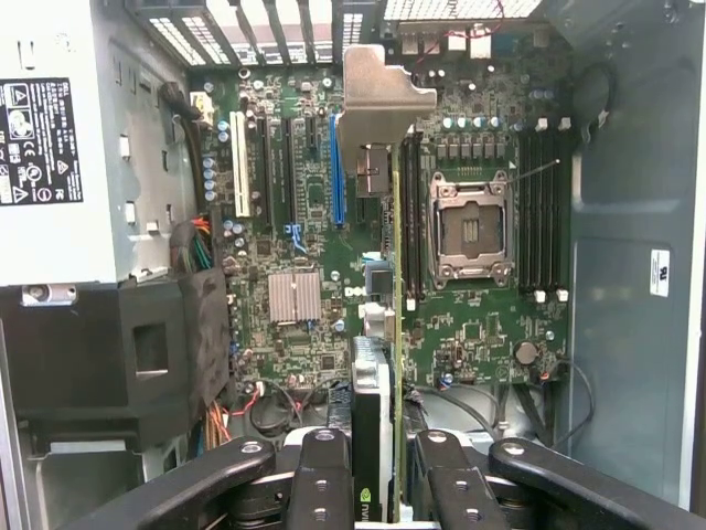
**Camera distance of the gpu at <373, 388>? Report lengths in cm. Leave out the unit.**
12.4

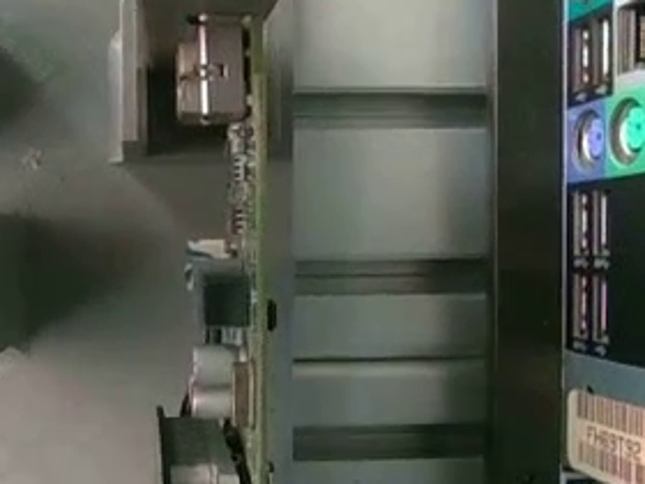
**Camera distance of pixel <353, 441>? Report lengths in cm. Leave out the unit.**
22.2

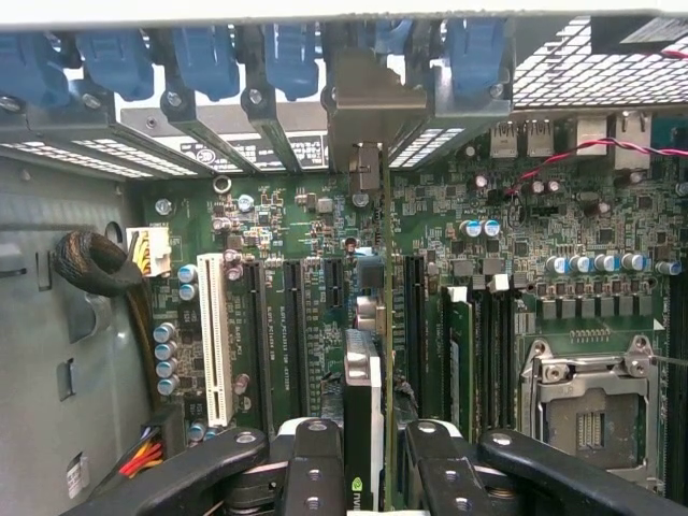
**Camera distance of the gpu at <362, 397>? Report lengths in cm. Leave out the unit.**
12.3

